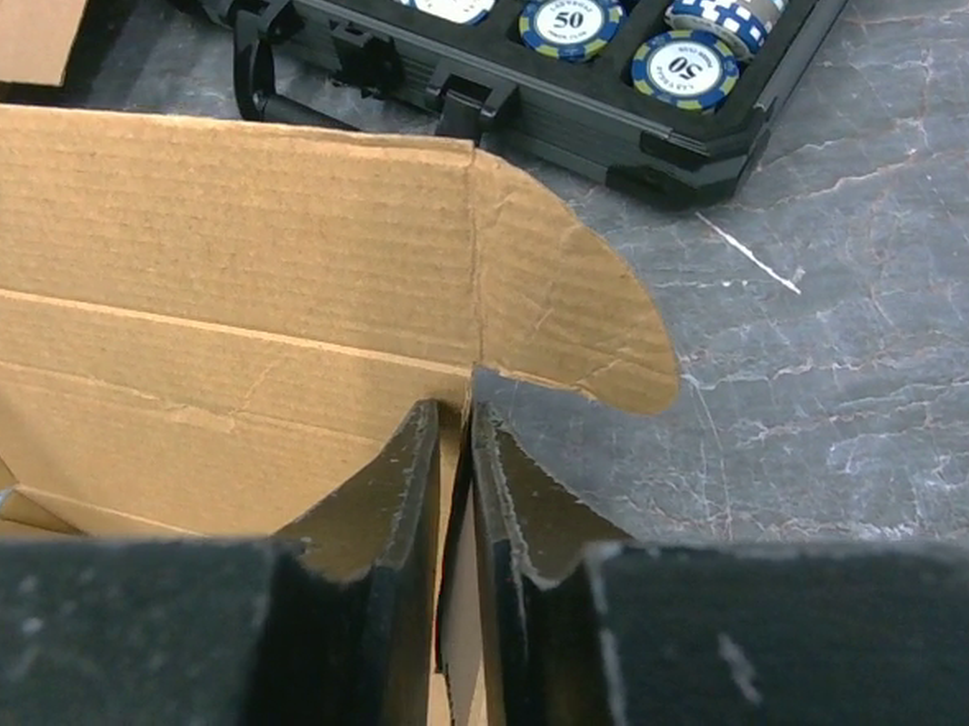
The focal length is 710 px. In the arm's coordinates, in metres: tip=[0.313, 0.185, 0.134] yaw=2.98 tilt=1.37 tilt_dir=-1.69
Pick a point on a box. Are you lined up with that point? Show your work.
Box: at (161, 307)
Going straight down, the gripper lands at: (453, 413)
Offset right in the picture ≈ -0.063 m
Offset up in the picture ≈ 0.023 m
Picture right, in the arm's axes = (cos(yaw), sin(yaw)) = (cos(2.98), sin(2.98)) = (-0.987, 0.161)
Picture up, in the arm's axes = (-sin(yaw), cos(yaw)) = (-0.161, -0.987)
Move = offset right * picture right + offset up * picture up = -0.063 * (-0.987, 0.161) + 0.023 * (-0.161, -0.987) = (0.058, -0.033) m
Target = tip + move = (0.313, 0.185) + (0.058, -0.033) = (0.371, 0.152) m
Distance to move = sqrt(0.058^2 + (-0.033)^2) = 0.067 m
Lined up (within 0.02 m)? 0.067 >= 0.02, so no
